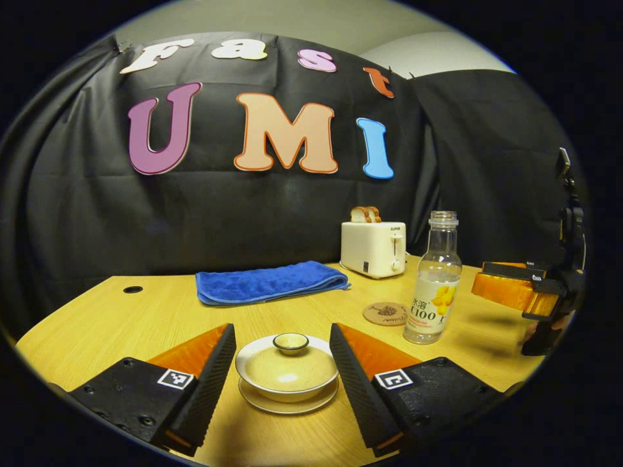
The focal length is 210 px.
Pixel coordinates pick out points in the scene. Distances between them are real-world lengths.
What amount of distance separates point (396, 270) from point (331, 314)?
276 millimetres

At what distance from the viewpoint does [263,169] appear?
1.819 feet

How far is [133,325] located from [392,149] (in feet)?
3.21

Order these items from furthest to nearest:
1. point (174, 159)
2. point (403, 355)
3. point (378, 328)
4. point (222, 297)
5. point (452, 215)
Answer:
point (174, 159) → point (222, 297) → point (378, 328) → point (452, 215) → point (403, 355)

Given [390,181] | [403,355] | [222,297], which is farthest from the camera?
[390,181]

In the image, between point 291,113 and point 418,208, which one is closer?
point 291,113

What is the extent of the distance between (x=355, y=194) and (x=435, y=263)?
512 millimetres

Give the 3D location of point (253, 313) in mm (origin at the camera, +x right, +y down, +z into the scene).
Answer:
(-95, 155, 317)

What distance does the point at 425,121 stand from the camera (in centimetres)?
82.7

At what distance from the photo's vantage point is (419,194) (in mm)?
802

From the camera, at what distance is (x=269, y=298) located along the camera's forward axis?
0.38 metres

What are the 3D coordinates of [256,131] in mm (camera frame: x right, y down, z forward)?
(-150, -342, 530)

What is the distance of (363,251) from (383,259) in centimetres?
6.4

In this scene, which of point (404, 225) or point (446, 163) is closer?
point (404, 225)

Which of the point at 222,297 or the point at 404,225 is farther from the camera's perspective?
the point at 404,225

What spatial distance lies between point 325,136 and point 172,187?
50.7cm

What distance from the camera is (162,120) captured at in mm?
403

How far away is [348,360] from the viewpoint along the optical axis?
93mm

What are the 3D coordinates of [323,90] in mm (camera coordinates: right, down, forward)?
(71, -612, 612)

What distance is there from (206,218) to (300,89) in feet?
2.00

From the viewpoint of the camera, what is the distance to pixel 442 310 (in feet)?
0.64

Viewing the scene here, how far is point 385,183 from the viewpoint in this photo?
0.73 metres

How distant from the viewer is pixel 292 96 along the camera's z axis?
1.864 ft
